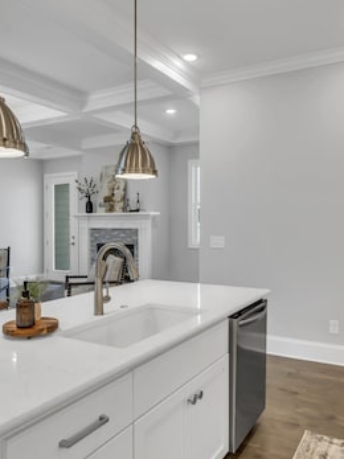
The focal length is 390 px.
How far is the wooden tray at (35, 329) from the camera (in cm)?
156.4
